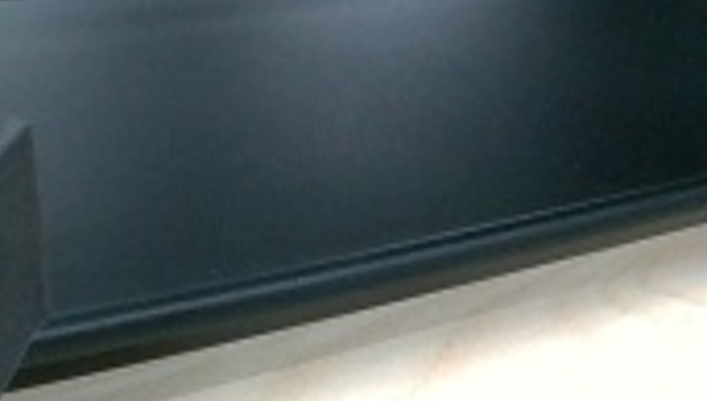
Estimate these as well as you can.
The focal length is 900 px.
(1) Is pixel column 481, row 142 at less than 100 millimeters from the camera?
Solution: no
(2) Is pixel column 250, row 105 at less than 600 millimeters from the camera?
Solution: yes
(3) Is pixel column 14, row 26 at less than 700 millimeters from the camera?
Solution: yes
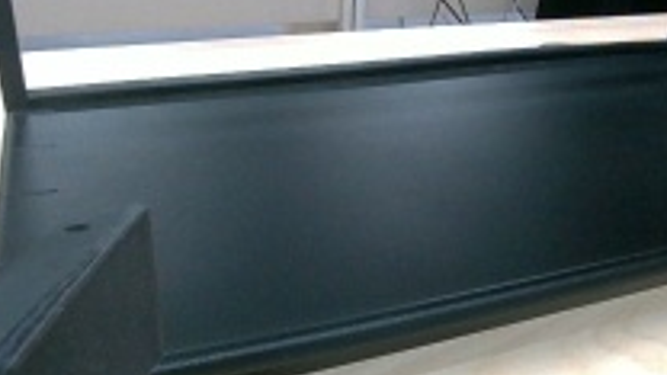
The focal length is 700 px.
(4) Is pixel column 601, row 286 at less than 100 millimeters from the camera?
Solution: no
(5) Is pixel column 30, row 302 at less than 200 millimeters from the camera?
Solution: yes
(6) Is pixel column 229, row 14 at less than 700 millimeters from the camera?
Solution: no
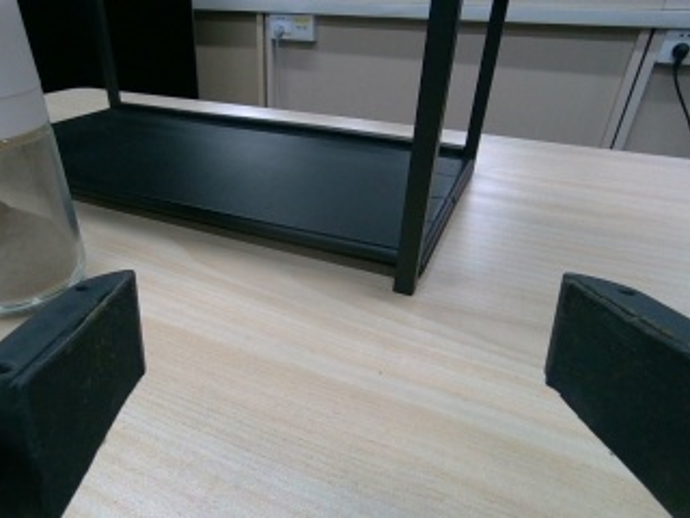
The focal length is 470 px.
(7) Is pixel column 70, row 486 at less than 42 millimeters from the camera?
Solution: no
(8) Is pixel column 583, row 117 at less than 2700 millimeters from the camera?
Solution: yes
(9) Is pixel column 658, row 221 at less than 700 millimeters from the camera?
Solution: yes
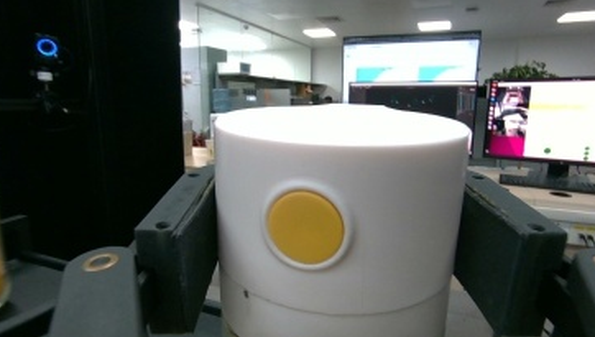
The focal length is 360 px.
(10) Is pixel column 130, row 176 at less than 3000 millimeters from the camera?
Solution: yes
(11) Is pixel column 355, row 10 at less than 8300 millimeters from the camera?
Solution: yes
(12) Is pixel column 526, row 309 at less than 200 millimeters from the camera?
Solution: yes
